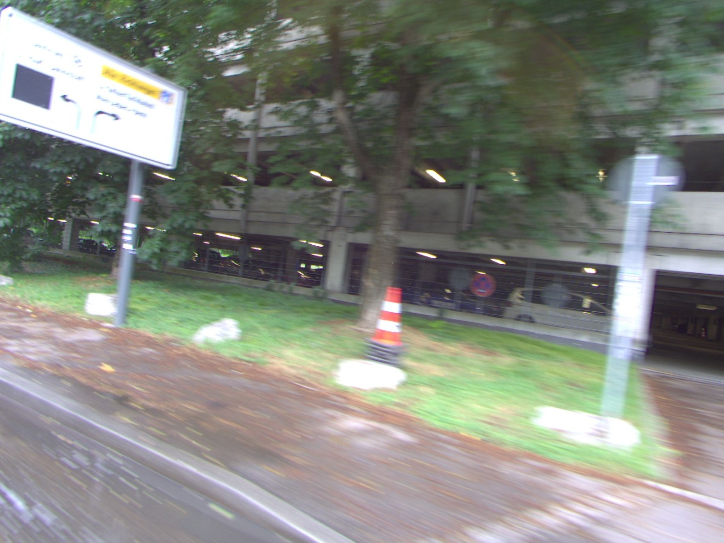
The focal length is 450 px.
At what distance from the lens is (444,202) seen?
40.1 ft

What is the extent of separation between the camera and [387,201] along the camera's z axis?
27.2ft

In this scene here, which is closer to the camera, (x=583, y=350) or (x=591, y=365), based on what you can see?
(x=591, y=365)

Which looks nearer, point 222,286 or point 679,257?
point 679,257

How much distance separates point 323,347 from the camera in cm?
709

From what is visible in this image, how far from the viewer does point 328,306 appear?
40.6ft

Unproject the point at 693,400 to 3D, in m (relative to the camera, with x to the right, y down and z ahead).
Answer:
(5.45, 2.04, 7.28)

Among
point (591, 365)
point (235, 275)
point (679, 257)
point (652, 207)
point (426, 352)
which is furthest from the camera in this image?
point (235, 275)

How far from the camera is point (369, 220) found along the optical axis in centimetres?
1111

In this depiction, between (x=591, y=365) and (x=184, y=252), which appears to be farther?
(x=184, y=252)

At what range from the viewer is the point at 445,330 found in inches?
395

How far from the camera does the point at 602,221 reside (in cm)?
857

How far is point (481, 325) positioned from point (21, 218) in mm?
12202

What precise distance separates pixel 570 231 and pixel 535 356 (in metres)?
2.65

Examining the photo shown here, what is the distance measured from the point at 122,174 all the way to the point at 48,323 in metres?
5.11

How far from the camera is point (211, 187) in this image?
1177 centimetres

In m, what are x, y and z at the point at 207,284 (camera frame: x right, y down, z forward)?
(-5.06, 0.42, 14.62)

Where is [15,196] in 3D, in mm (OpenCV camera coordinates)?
(-8087, -1683, 10461)

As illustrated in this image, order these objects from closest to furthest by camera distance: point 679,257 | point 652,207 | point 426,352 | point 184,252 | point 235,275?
point 652,207, point 426,352, point 679,257, point 184,252, point 235,275

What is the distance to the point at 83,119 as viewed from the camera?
6.38m

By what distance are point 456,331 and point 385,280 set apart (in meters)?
2.61

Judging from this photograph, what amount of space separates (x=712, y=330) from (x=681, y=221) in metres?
47.8

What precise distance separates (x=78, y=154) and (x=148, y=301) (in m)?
3.78
